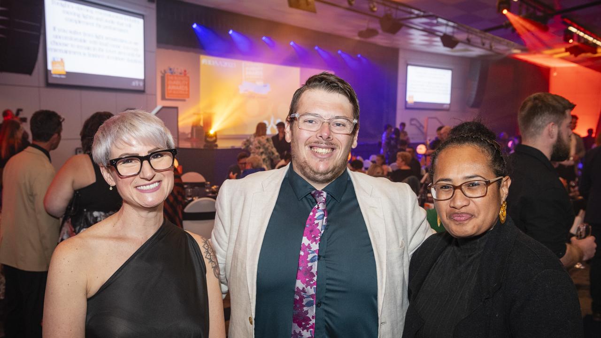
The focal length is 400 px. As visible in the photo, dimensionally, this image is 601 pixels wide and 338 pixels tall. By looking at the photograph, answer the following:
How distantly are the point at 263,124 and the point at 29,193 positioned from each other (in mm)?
4843

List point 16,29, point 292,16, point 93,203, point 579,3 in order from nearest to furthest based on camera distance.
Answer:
point 93,203 < point 16,29 < point 579,3 < point 292,16

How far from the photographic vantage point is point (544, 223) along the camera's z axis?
2.18 m

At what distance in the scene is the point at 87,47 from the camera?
7.02 metres

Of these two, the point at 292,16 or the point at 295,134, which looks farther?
the point at 292,16

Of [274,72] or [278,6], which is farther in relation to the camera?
[274,72]

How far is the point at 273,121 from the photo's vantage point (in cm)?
1166

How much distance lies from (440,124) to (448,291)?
1639 cm

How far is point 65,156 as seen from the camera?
730 centimetres

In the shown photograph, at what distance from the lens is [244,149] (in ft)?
22.4

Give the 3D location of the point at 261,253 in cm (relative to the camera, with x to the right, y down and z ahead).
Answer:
(-16, 34, 162)

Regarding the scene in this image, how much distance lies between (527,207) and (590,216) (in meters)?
2.42

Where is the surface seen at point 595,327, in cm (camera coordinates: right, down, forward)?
(285, 153, 389)

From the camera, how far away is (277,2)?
9.05 m

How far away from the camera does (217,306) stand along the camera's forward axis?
4.99 ft

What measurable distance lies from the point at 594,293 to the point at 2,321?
18.8 ft

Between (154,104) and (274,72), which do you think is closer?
(154,104)

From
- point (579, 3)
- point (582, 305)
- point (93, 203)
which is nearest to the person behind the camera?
point (93, 203)

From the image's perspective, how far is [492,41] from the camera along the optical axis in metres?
13.5

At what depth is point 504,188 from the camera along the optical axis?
135cm

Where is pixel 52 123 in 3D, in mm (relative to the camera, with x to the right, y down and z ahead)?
(-1933, -354, 3143)

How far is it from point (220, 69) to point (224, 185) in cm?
900

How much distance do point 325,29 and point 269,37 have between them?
6.62 ft
